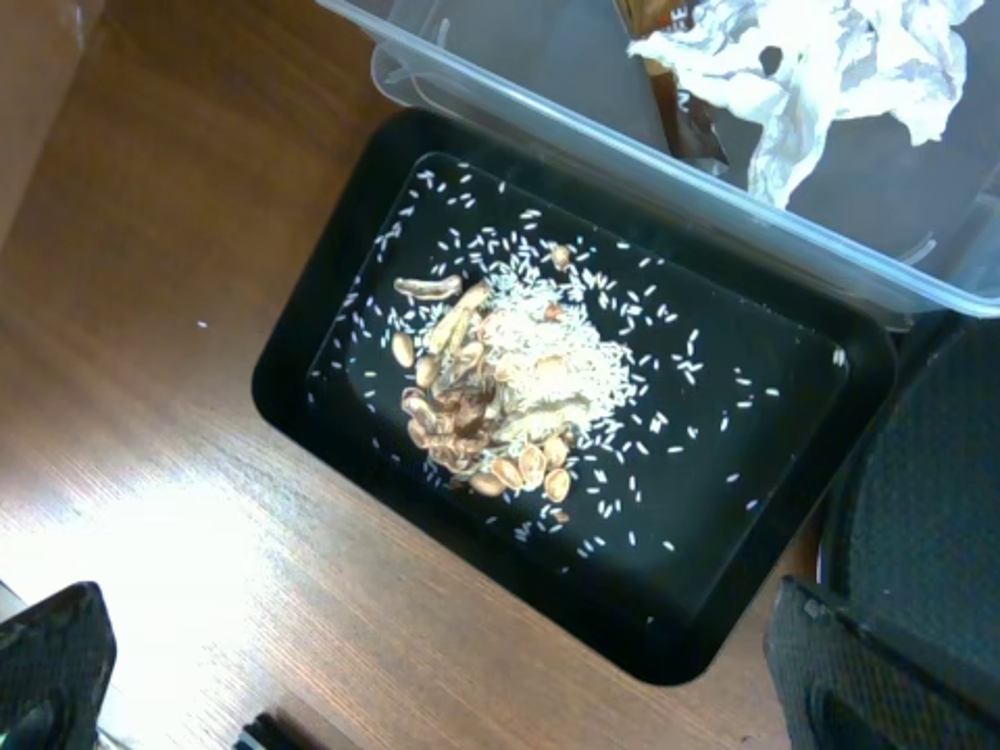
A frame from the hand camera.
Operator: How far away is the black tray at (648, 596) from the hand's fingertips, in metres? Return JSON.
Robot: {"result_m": 0.278}
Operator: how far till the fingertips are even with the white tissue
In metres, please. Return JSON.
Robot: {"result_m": 0.240}
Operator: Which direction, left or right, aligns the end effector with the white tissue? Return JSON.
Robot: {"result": "right"}
